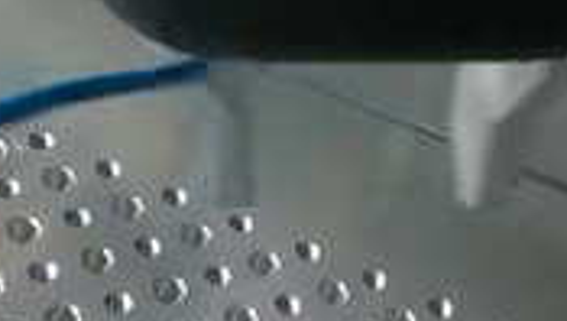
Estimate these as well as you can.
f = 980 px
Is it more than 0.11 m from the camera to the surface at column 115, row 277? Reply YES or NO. YES
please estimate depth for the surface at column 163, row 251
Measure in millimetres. 262 mm
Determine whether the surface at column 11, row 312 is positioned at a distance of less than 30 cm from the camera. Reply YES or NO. YES
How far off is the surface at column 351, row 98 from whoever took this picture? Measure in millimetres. 326 mm
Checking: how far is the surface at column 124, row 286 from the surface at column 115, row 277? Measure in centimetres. 0.4 cm
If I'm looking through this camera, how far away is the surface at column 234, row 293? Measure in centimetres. 25.9 cm
